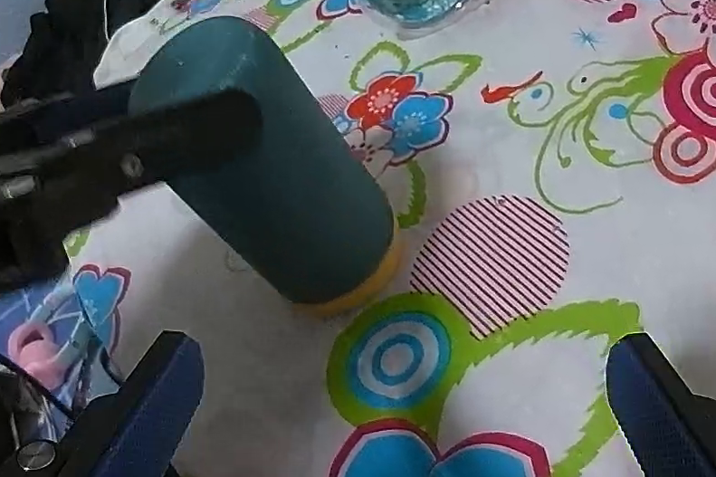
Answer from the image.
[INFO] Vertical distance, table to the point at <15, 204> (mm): 137
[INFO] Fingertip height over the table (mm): 60
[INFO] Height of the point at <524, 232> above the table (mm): 0
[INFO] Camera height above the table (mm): 175
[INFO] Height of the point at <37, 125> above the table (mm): 115
